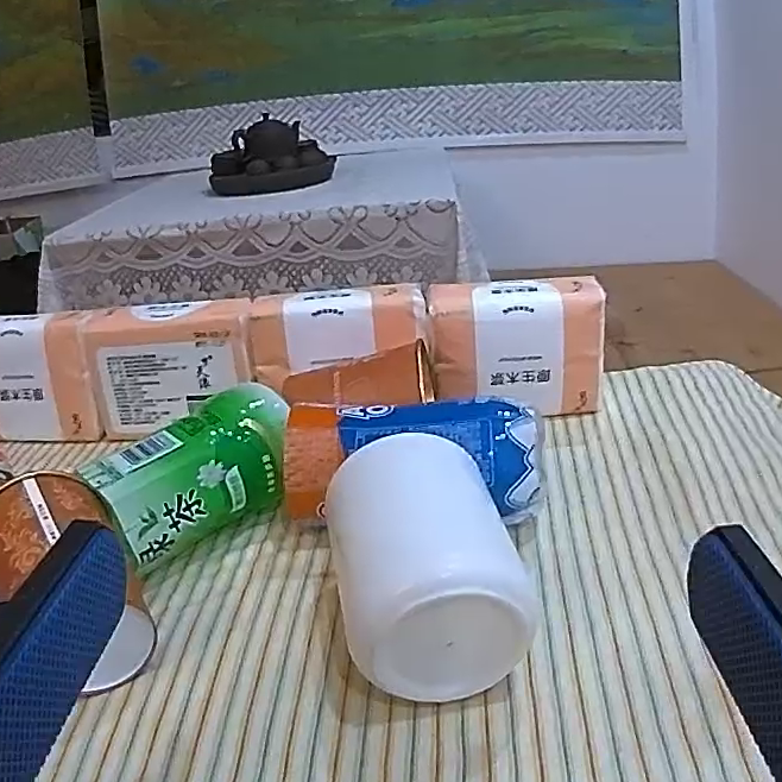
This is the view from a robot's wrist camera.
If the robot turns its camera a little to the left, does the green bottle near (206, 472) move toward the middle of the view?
yes
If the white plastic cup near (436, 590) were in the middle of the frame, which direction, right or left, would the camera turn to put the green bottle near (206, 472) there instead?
left
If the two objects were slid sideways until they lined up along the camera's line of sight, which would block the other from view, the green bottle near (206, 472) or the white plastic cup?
the white plastic cup
